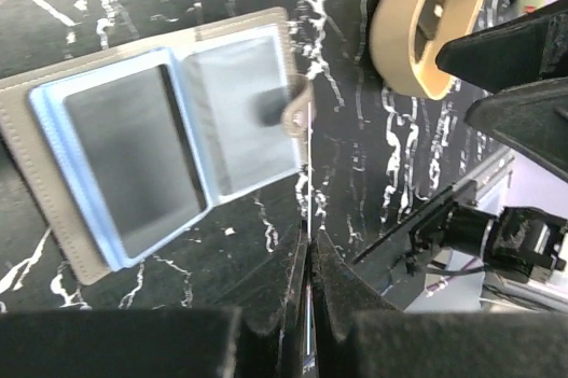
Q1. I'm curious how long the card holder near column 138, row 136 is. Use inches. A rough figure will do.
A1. It measures roughly 6 in.

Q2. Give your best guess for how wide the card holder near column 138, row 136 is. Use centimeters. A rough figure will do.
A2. Close to 10 cm.

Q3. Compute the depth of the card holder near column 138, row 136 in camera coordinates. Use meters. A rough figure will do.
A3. The card holder near column 138, row 136 sits about 0.20 m away.

